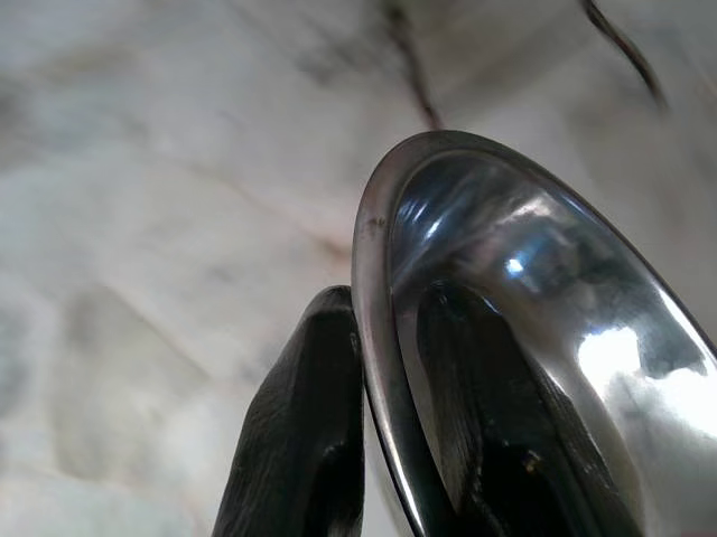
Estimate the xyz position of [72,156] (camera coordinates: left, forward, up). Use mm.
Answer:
(668, 1034, 263)

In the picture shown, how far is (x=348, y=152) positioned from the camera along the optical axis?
93.5 cm

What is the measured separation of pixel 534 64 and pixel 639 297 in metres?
0.953

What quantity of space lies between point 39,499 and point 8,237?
1.746ft

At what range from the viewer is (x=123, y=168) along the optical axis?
996 mm

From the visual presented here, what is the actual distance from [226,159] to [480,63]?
592 mm

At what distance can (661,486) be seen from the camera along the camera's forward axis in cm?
16.4

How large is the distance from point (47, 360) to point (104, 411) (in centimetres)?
15.9

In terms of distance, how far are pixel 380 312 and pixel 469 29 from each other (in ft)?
3.782

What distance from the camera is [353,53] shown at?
3.505 ft

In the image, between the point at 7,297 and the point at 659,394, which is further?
the point at 7,297

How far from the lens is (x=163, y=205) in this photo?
94.0 cm

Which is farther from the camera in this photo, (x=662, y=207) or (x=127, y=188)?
(x=127, y=188)

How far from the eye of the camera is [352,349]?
0.243 ft

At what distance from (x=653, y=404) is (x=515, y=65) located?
0.974 metres

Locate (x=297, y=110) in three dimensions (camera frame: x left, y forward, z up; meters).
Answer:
(0.147, 1.006, 0.356)

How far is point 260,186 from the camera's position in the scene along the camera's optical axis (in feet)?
3.050

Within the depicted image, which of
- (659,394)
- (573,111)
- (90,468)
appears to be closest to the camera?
(659,394)

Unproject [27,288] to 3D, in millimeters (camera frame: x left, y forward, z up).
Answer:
(673, 904, -35)

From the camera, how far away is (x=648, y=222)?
83.5cm

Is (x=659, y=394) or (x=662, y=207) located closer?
(x=659, y=394)

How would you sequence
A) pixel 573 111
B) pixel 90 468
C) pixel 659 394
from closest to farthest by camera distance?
pixel 659 394 < pixel 90 468 < pixel 573 111

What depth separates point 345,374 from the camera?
0.069m
